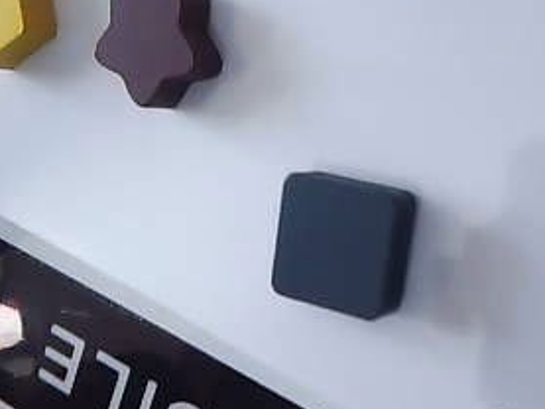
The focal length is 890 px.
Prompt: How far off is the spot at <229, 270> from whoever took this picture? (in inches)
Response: 10.1in.

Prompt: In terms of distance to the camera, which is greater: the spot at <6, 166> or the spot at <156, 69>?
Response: The spot at <6, 166>.

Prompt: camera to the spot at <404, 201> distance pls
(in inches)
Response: 8.6in.

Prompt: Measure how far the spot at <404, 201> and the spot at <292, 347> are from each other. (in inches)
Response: 2.3in.

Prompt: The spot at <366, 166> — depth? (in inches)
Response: 9.1in.

